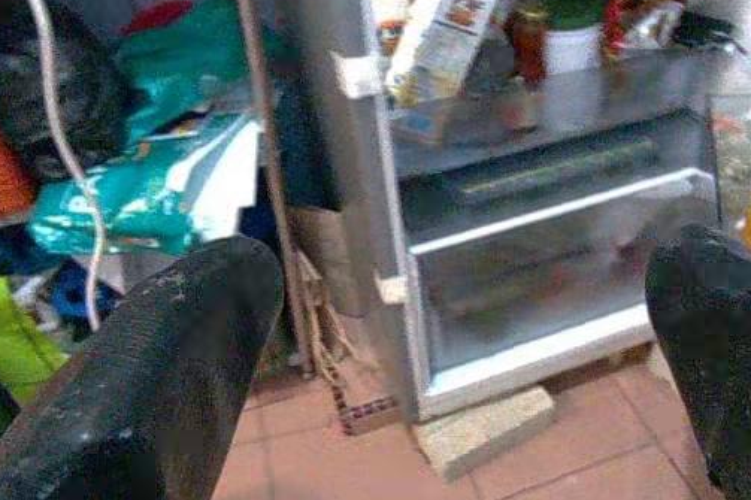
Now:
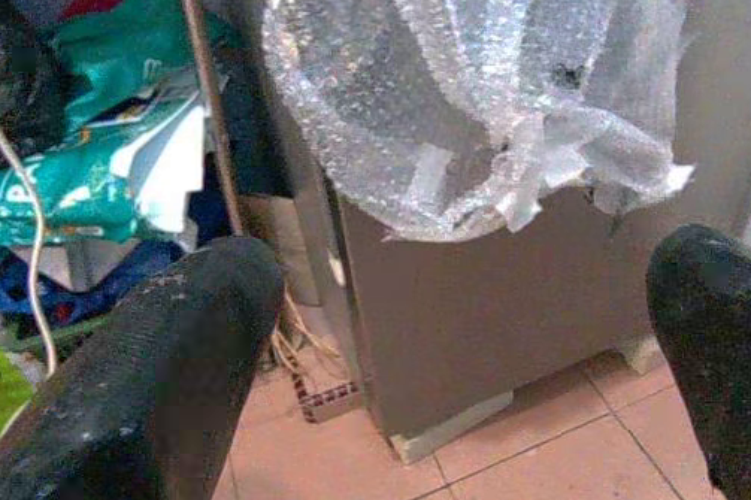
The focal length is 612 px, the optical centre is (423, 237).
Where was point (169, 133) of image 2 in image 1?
[223, 148]
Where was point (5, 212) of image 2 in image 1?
[67, 222]
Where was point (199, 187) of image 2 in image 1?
[251, 203]
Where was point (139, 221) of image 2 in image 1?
[192, 235]
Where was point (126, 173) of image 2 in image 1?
[181, 188]
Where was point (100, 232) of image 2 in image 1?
[155, 244]
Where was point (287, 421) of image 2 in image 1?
[325, 433]
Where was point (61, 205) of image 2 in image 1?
[120, 216]
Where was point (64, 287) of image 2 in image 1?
[119, 293]
